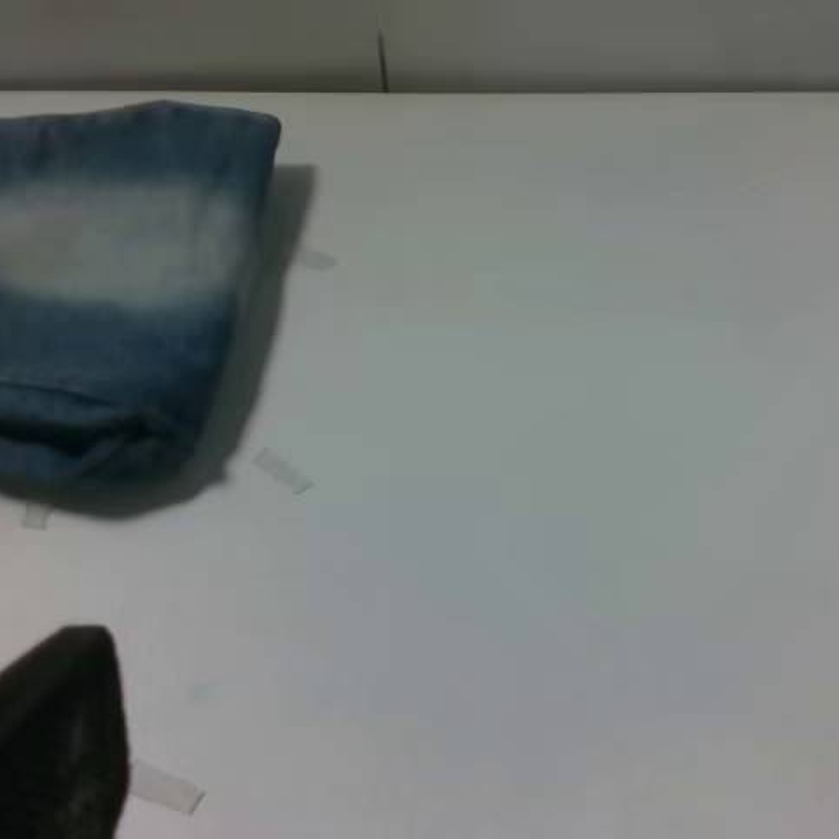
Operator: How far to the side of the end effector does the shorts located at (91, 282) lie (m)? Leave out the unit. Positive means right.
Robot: -0.172
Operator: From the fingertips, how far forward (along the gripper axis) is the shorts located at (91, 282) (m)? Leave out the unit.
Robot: 0.396
